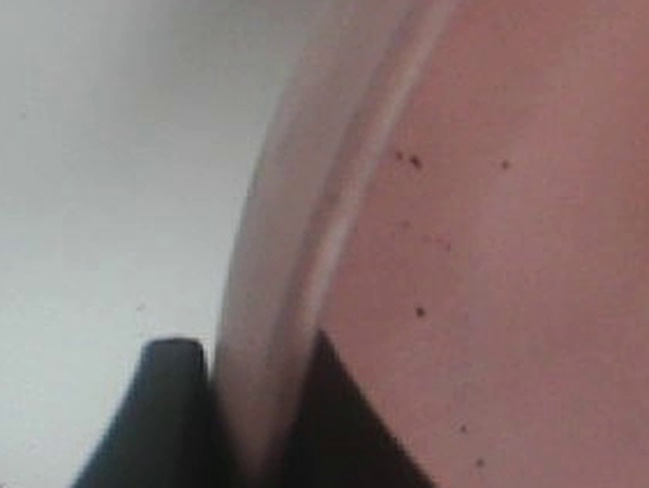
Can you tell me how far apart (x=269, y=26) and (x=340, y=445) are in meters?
0.148

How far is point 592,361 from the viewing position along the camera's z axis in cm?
15.1

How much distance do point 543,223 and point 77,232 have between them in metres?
0.122

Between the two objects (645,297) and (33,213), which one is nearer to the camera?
(645,297)

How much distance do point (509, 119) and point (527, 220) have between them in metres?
0.014

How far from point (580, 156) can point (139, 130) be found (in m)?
0.115

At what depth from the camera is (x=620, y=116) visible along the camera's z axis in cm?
13.8

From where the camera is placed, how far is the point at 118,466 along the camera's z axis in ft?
0.296

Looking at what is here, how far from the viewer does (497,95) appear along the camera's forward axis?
0.127 meters

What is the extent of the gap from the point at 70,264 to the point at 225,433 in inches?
5.68

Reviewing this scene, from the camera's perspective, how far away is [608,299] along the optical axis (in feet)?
0.487

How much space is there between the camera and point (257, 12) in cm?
22.9

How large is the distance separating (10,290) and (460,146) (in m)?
0.134

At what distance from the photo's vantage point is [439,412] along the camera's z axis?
14.1 cm

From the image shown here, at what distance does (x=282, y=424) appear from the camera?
0.321 ft

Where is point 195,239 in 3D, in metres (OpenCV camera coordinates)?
(-0.027, -0.001, 0.245)

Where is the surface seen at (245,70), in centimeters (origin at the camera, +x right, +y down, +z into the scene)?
(-1.6, -3.5, 23.3)

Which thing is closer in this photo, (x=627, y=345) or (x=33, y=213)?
(x=627, y=345)

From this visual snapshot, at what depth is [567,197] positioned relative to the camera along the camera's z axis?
0.139 metres

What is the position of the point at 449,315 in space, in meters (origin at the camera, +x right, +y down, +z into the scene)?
(0.014, 0.008, 0.136)

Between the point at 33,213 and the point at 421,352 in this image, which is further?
the point at 33,213
